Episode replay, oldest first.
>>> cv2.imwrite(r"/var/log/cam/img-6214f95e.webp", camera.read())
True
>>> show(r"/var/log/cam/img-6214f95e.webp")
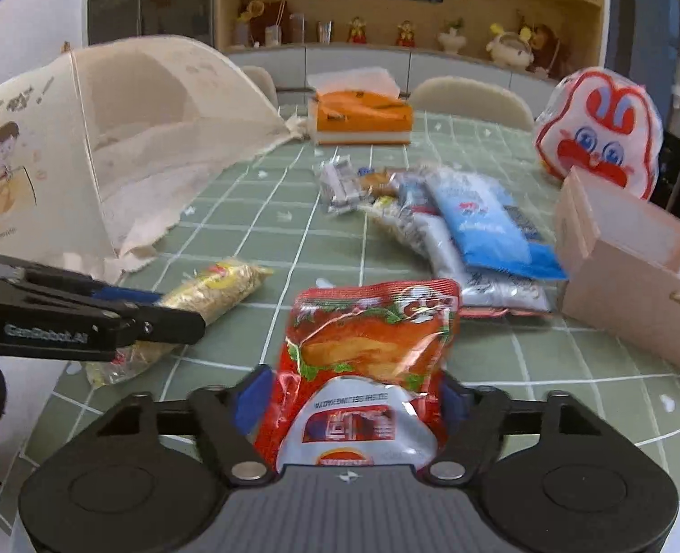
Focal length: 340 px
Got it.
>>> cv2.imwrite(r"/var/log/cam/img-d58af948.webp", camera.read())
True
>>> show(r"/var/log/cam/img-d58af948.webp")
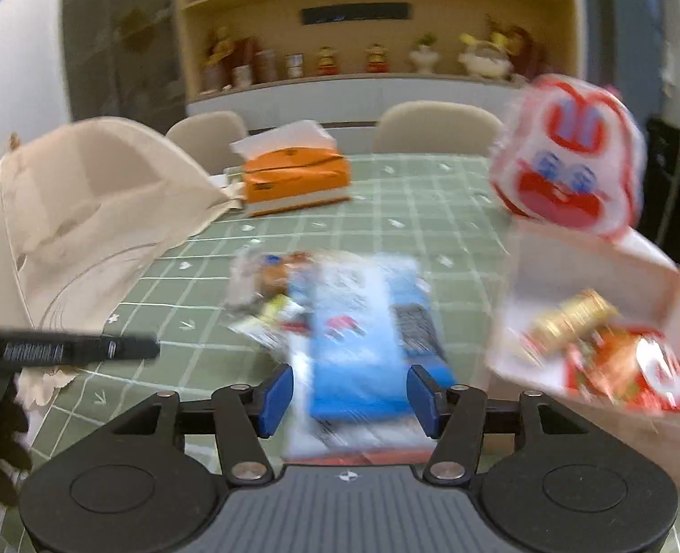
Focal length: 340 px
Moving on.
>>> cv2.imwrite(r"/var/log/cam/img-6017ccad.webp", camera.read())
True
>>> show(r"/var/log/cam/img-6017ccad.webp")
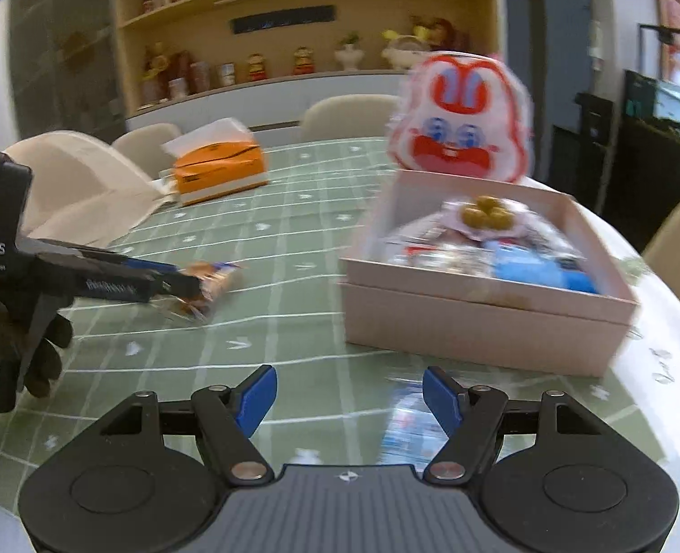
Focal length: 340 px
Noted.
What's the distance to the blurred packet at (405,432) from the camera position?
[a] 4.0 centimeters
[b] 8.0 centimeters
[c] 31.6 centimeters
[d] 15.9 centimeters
d

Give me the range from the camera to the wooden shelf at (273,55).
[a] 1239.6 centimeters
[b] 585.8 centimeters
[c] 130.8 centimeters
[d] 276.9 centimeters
c

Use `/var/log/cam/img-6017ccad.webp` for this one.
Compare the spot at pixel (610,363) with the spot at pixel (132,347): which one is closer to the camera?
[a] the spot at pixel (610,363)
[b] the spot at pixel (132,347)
a

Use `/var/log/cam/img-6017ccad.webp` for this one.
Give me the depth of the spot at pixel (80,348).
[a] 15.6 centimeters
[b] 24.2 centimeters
b

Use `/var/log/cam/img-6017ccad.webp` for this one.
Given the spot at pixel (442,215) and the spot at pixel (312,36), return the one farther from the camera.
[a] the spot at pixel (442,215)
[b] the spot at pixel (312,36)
b

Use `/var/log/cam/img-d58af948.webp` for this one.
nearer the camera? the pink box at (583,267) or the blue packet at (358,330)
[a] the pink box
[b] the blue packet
b

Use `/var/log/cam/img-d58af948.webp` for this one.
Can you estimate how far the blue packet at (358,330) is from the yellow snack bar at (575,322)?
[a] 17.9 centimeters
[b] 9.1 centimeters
a

